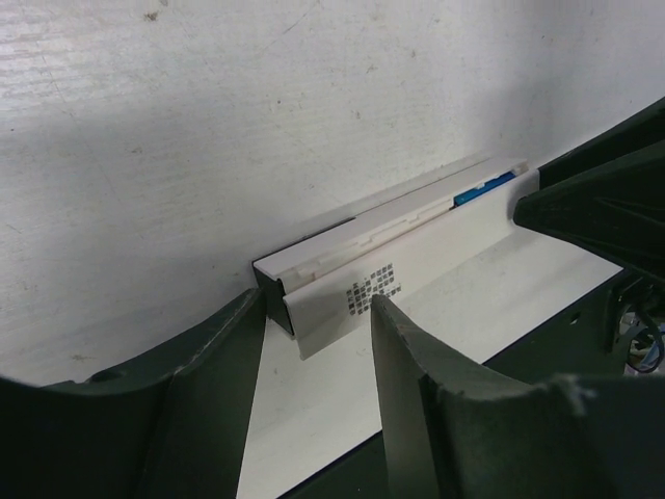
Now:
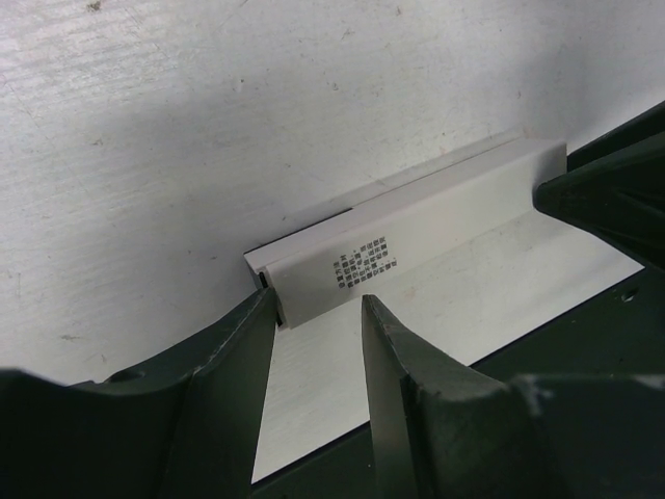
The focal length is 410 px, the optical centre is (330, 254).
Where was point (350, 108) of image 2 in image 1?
[369, 136]
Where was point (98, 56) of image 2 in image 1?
[148, 64]
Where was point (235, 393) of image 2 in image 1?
on the gripper
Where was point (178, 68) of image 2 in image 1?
[222, 83]
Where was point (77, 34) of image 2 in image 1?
[131, 41]
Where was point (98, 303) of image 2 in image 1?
[115, 319]
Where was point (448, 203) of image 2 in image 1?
[455, 227]
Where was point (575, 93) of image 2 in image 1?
[541, 138]
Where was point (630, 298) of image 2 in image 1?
[574, 321]
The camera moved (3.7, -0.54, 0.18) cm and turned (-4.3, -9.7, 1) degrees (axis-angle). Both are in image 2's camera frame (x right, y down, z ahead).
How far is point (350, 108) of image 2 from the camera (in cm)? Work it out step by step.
In image 1: (369, 136)
Lens distortion: small
Without the rotation = (369, 136) rotated by (4.3, 9.7, -1) degrees = (440, 96)
Shift in x = 440 − 350 = 90 px
Pixels from centre = 440 − 330 = 110 px
Depth = (focal length × move right − pixels from centre × move ahead) / shift = (410 × 3.7 − 110 × 0.18) / 90 = (1517 − 19.8) / 90 = 1497.2 / 90 = 16.6 cm
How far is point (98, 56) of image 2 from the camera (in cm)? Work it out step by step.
In image 1: (148, 64)
Lens distortion: small
Without the rotation = (148, 64) rotated by (4.3, 9.7, -1) degrees = (218, 40)
Shift in x = 218 − 98 = 120 px
Pixels from centre = 218 − 330 = -112 px
Depth = (focal length × move right − pixels from centre × move ahead) / shift = (410 × 3.7 − (-112) × 0.18) / 120 = (1517 − (-20.16)) / 120 = 1537.16 / 120 = 12.8 cm
